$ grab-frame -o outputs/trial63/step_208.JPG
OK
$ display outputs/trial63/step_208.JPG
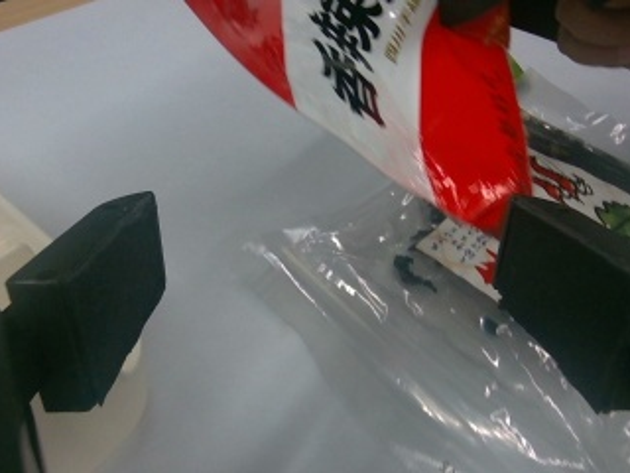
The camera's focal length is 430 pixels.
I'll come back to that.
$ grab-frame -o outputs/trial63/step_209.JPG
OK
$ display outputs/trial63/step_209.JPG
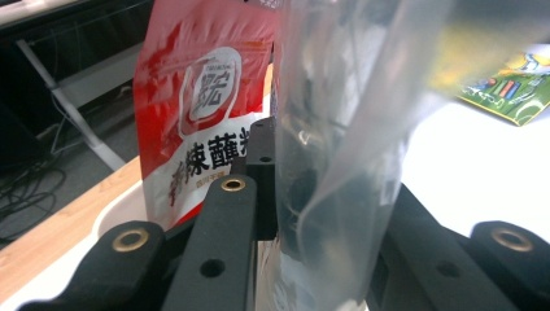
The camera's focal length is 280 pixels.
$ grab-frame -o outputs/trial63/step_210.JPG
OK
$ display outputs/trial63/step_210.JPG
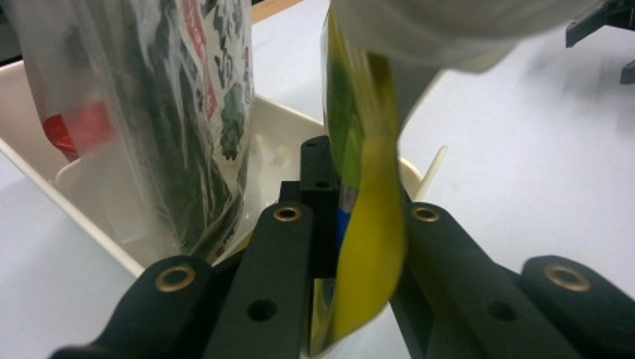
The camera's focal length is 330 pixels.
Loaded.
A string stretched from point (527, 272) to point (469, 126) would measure 27.9 cm.
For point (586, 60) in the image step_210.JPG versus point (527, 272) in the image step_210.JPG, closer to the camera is point (527, 272) in the image step_210.JPG.
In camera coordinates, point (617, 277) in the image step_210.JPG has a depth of 20.2 cm.
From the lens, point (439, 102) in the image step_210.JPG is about 33.8 cm away.
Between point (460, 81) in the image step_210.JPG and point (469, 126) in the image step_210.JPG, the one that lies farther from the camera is point (460, 81) in the image step_210.JPG.
